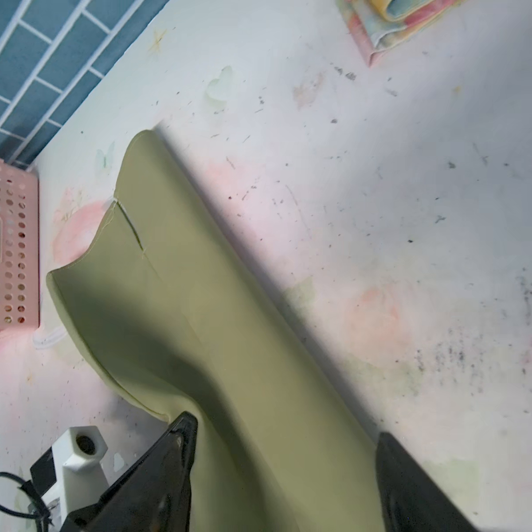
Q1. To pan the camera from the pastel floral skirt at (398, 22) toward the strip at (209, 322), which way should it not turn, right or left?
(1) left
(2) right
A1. 2

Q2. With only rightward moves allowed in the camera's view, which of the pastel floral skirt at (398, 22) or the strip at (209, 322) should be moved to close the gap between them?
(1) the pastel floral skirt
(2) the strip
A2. 2

